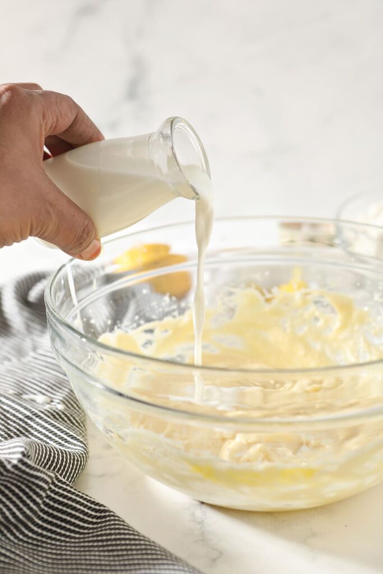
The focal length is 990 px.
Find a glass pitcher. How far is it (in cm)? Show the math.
Pixel: (130, 174)
Opposite edges: (63, 191), (206, 152)
Size in the image = sqrt((206 - 63)^2 + (191 - 152)^2) = 148 px
Actual size: about 10.0 cm
Depth = focal length * actual size / size in the image = 990 * 10.0 / 148 = 66.9 cm
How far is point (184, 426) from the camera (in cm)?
60.5
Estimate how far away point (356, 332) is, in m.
0.835
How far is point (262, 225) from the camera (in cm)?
83.6
